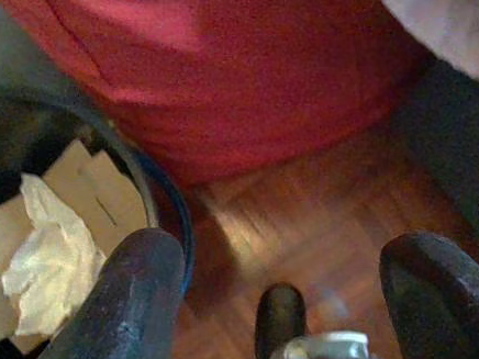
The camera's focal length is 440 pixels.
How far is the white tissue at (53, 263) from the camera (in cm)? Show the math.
True span ≈ 15.1 cm
Edge pixels: (40, 333), (65, 205)
Span in the image = √((65 − 40)² + (333 − 205)²) = 130 px
Depth = focal length × true span / span in the image = 440 × 15.1 / 130 = 51.1 cm
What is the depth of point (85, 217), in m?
0.518
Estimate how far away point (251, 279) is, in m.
0.651
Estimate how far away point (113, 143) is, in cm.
41.6
